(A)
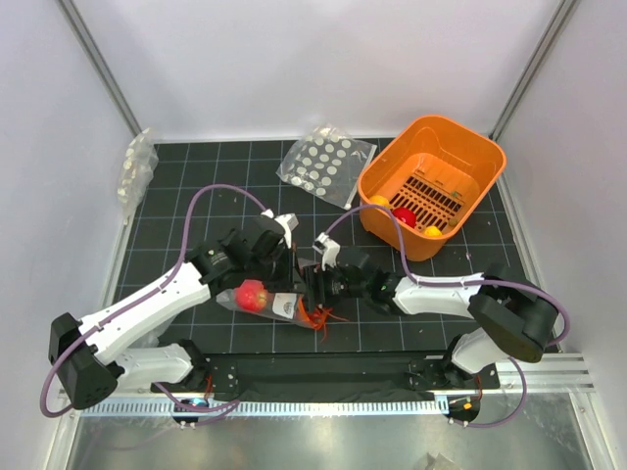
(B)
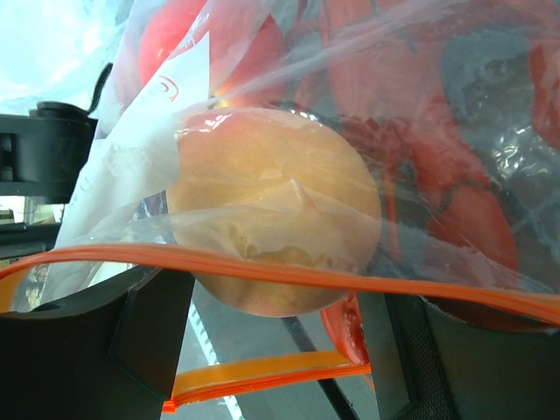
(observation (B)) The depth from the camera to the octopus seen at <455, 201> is 16 centimeters.
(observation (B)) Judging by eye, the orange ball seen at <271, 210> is 10 centimeters from the camera.
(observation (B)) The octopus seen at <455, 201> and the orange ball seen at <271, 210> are 10 centimeters apart.
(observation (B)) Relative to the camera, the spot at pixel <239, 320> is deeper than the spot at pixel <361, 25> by 12 centimeters.
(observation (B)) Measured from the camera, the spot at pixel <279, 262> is 10 centimeters away.
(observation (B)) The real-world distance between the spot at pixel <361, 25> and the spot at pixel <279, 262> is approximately 15 centimeters.
